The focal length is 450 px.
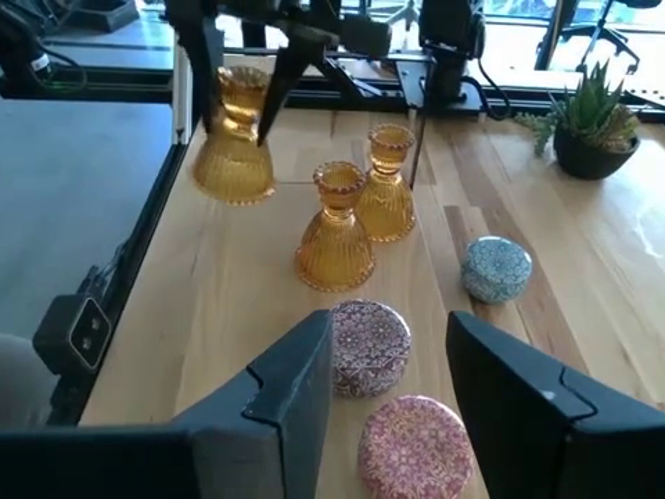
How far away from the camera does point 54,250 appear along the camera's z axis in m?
1.67

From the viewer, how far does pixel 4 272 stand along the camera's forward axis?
1587mm

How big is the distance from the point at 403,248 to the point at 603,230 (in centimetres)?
26.9

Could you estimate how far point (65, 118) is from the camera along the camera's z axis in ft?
7.78

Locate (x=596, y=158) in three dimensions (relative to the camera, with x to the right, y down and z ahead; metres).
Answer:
(0.332, -0.114, 0.544)

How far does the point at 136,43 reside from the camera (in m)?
3.11

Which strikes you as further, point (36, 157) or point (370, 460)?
point (36, 157)

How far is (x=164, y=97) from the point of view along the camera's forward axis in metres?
0.68

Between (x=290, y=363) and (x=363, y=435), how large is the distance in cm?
19.5

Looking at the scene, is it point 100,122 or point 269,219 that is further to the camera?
point 100,122

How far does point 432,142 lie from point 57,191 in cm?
182.6

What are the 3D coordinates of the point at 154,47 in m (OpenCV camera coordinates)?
(-1.197, -1.360, 3.064)

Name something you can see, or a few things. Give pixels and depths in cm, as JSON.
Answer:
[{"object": "pale blue holder", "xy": [499, 268], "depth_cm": 40.0}, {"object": "pink holder", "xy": [416, 437], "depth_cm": 24.5}, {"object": "purple holder", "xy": [367, 345], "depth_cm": 28.6}]

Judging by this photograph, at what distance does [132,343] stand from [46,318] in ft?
0.23

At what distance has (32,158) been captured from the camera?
6.870 ft

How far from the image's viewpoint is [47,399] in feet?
1.12

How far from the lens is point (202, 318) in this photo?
347 mm

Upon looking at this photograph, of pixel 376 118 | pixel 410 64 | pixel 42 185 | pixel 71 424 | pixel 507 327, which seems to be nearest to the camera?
pixel 71 424
